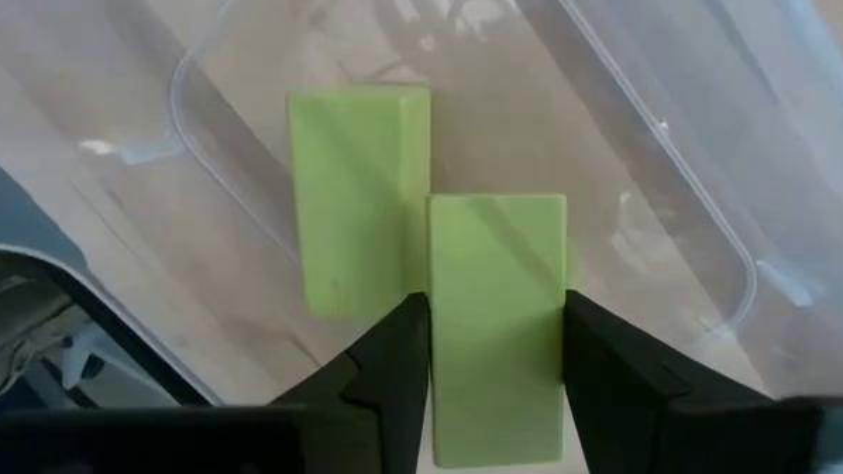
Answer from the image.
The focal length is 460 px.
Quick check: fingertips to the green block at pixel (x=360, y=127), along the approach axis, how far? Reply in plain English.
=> Along the tool axis, the green block at pixel (x=360, y=127) sits beyond the tool tip by 0.6 inches.
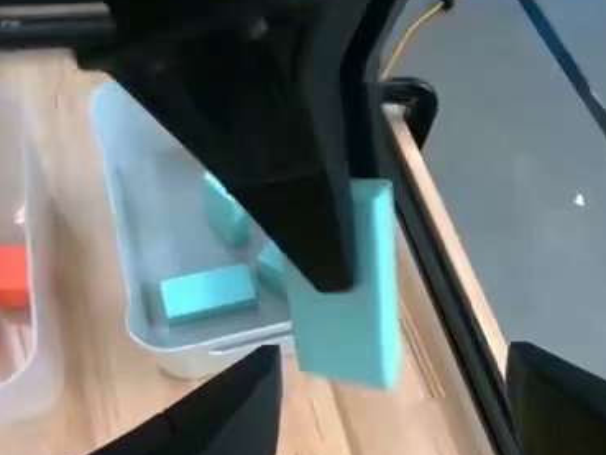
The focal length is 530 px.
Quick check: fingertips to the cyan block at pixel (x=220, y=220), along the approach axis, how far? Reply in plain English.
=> Along the tool axis, the cyan block at pixel (x=220, y=220) sits beyond the tool tip by 10.8 inches.
